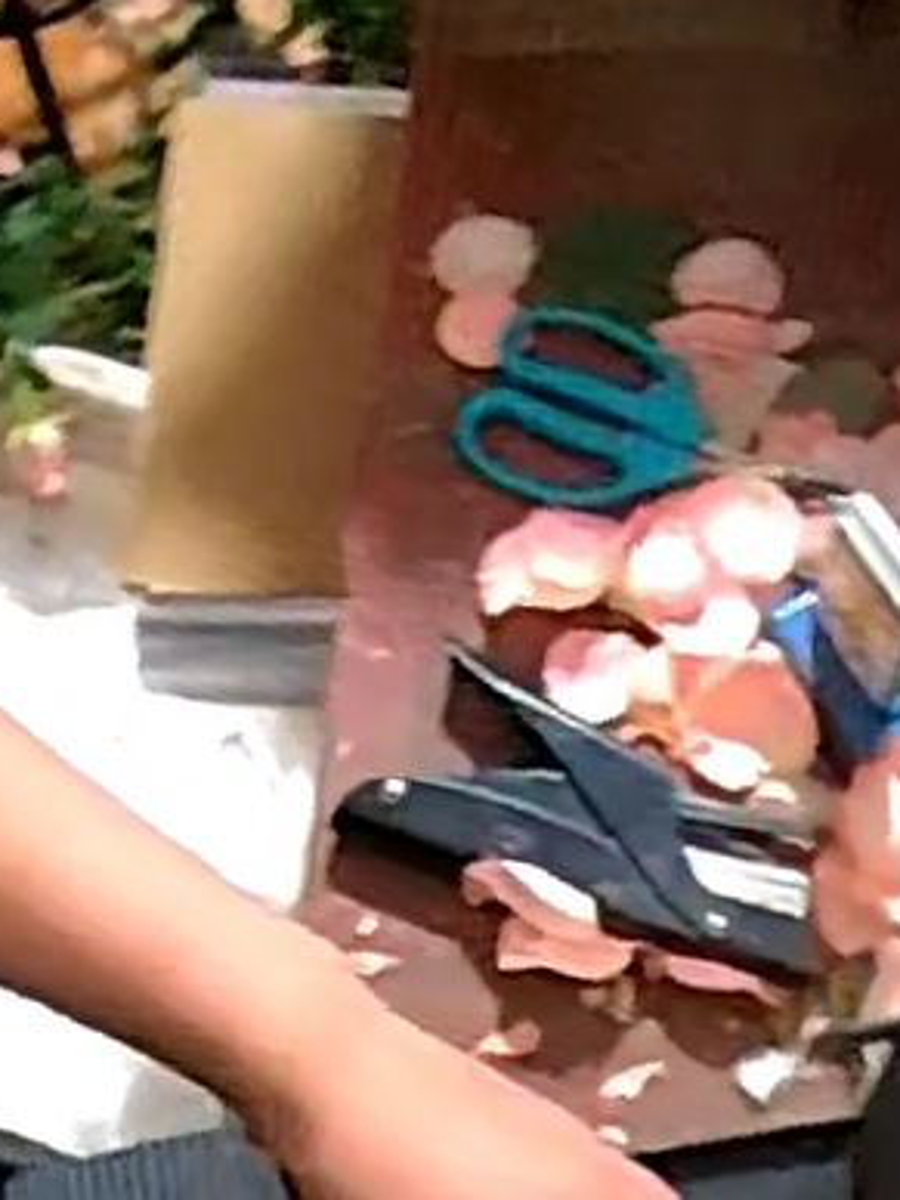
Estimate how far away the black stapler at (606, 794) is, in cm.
68.1
